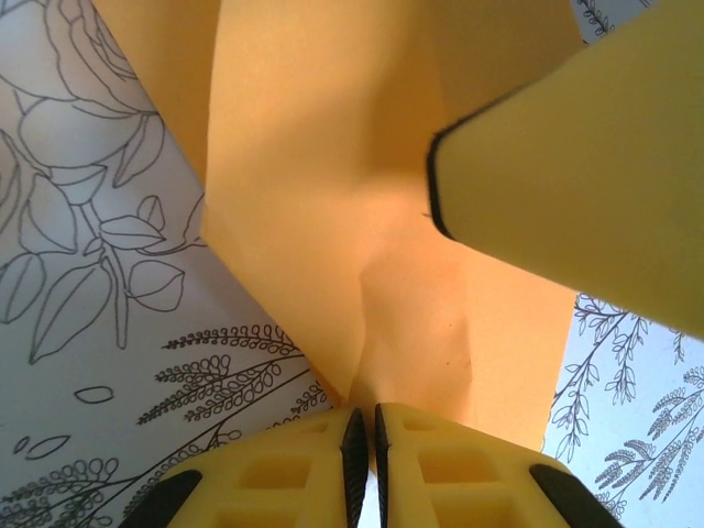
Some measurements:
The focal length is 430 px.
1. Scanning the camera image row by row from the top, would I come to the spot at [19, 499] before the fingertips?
No.
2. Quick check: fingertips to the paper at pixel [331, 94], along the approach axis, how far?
The approach depth from the fingertips to the paper at pixel [331, 94] is about 19mm.
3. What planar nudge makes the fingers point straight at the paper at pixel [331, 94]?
The gripper is lined up with the paper at pixel [331, 94] once it moves 7mm left and 65mm up.
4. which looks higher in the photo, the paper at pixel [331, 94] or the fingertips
The paper at pixel [331, 94] is higher in the photo.
